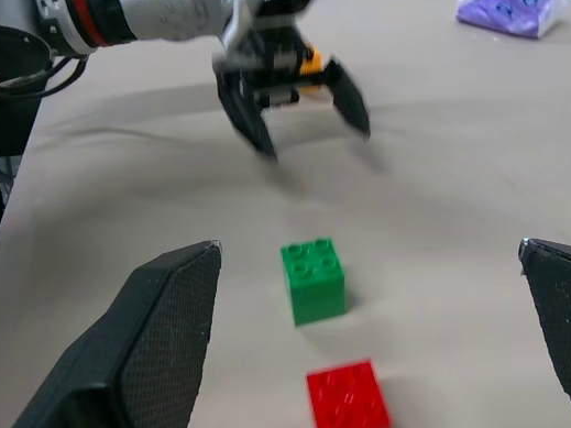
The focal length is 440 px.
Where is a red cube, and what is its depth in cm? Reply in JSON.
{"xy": [351, 418], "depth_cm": 17.4}
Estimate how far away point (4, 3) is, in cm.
29.7
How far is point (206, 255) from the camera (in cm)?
9.1
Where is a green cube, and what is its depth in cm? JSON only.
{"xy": [315, 275], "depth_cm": 23.3}
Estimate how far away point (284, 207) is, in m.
0.322
